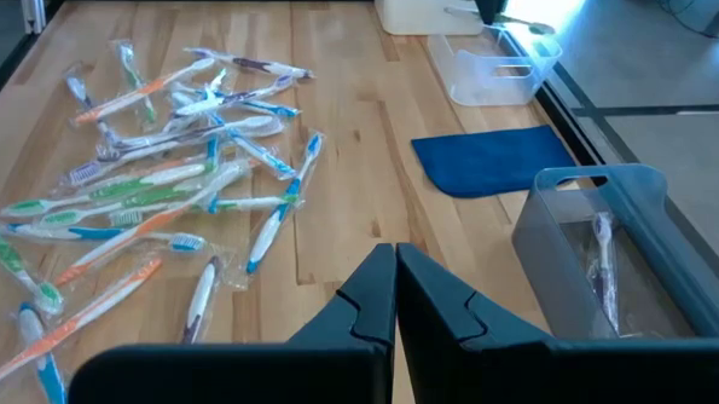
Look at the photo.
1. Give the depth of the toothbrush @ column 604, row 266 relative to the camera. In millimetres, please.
382 millimetres
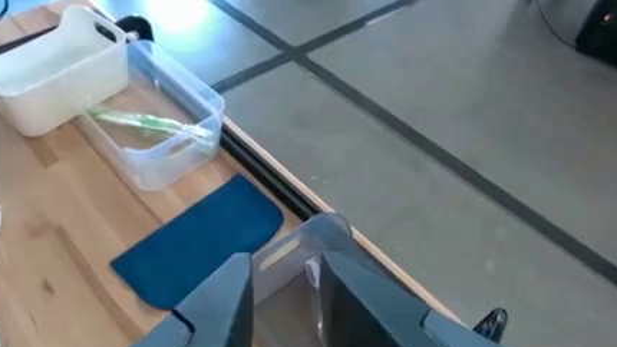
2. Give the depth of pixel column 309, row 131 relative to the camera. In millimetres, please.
1904 millimetres
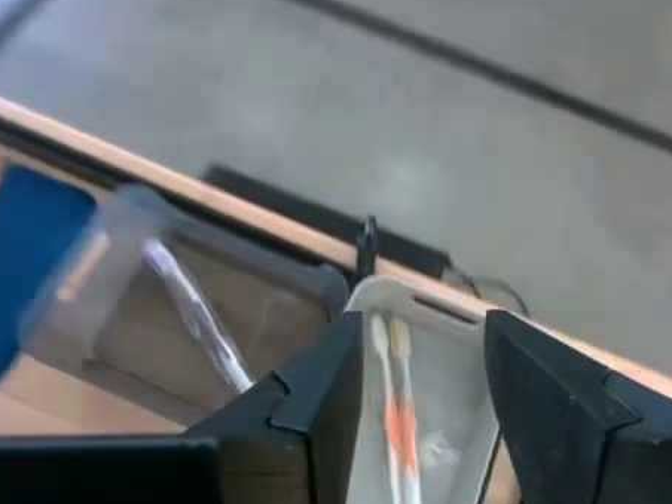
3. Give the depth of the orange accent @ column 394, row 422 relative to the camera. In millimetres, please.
387 millimetres
